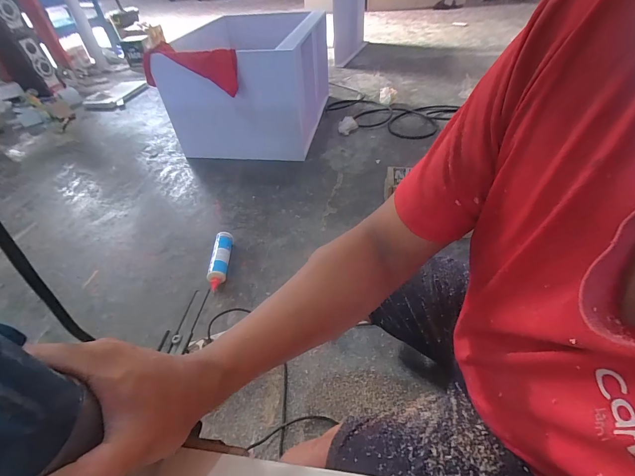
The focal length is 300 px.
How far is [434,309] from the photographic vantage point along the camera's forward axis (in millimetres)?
568

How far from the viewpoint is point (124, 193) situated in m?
1.671

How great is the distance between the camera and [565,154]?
0.203m

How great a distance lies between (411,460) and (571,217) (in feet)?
1.168

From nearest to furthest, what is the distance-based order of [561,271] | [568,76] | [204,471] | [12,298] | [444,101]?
[568,76] < [561,271] < [204,471] < [12,298] < [444,101]

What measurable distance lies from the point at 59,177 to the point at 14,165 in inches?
22.04

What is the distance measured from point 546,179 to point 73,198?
6.876 ft

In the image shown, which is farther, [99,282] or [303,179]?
[303,179]

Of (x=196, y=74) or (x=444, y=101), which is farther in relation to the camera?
(x=444, y=101)

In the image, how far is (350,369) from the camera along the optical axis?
2.836ft

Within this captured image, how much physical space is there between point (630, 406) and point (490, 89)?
238 mm

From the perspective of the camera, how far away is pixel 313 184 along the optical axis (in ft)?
5.109

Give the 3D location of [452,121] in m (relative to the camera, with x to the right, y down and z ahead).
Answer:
(0.133, -0.114, 0.299)

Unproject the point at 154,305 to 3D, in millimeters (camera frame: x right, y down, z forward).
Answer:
(-583, 241, 1093)

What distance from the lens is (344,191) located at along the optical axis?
1.520m

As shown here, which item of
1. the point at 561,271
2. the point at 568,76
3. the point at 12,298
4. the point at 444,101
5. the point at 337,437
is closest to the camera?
the point at 568,76

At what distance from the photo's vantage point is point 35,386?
157mm

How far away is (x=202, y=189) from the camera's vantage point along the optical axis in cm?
159.1

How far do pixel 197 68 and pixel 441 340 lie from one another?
61.15 inches

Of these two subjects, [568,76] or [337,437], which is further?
[337,437]

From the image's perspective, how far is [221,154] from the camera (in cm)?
211.8

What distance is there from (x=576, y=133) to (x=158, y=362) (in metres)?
0.332

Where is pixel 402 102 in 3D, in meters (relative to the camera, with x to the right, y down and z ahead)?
(0.645, -1.036, 2.330)
